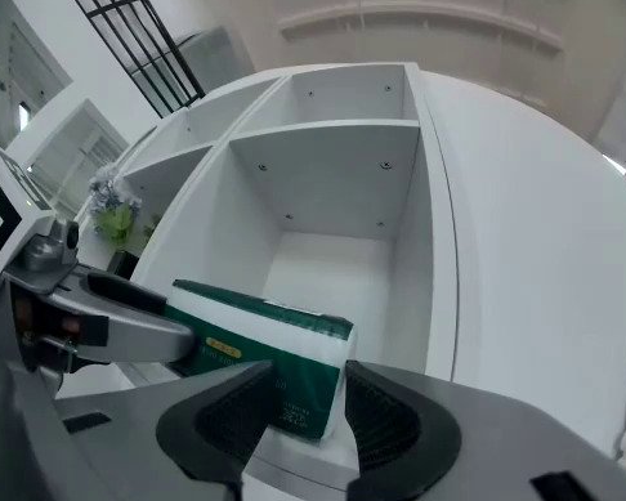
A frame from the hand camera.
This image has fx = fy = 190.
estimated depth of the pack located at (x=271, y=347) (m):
0.10
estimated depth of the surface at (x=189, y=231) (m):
0.22
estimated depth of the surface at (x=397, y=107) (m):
0.40
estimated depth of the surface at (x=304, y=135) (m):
0.23
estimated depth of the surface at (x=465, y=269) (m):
0.10
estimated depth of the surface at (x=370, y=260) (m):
0.38
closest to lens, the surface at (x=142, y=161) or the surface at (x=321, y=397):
surface at (x=321, y=397)
